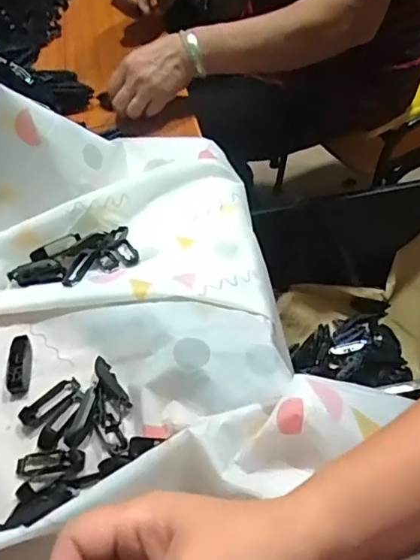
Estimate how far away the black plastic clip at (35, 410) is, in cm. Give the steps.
Edges: (22, 423), (79, 383)
Actual size ≈ 6.3 cm
Apparent size = √((79 - 22)² + (423 - 383)²) = 70 px
Focal length ≈ 530 px
Distance = focal length × actual size / apparent size = 530 × 6.3 / 70 = 47.7 cm
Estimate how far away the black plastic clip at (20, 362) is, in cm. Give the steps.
Edges: (23, 334), (17, 397)
Actual size ≈ 5.9 cm
Apparent size = √((23 - 17)² + (397 - 334)²) = 63 px
Distance = focal length × actual size / apparent size = 530 × 5.9 / 63 = 49.6 cm
